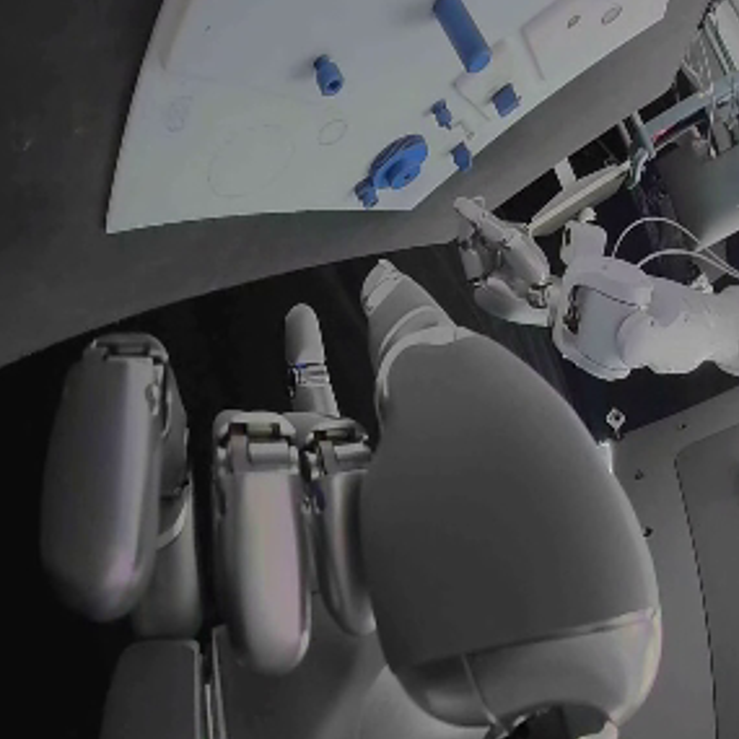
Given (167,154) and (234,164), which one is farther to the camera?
(234,164)

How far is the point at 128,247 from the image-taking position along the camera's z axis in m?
0.213

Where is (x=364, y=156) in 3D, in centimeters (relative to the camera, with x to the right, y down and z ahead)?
(-0.6, -14.9, 28.5)

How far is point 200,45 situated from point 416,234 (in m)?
0.555

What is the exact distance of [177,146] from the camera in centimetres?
16.3

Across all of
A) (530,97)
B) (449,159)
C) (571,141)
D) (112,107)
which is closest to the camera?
(112,107)

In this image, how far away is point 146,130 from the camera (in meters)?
0.141

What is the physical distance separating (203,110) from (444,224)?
23.06 inches

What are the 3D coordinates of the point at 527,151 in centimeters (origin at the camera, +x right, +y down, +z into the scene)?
(25.6, -28.9, 49.4)

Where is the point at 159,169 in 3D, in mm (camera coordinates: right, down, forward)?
(-122, -92, 169)

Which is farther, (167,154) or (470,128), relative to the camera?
(470,128)

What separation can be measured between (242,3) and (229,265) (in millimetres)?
252

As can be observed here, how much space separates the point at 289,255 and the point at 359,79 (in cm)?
24.1

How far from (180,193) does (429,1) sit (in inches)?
6.80

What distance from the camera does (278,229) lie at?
330mm

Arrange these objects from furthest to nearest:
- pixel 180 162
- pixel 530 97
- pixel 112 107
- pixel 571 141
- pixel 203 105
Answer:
pixel 571 141 > pixel 530 97 > pixel 180 162 > pixel 203 105 > pixel 112 107

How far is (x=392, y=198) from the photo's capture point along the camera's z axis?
1.320 feet

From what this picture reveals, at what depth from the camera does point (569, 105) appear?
381 mm

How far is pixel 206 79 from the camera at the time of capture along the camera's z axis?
12.4 cm

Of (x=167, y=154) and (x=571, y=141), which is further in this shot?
(x=571, y=141)

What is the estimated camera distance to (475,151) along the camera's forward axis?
39.2 centimetres

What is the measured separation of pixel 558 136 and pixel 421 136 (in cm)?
35.5

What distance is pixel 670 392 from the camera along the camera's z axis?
6.549 ft
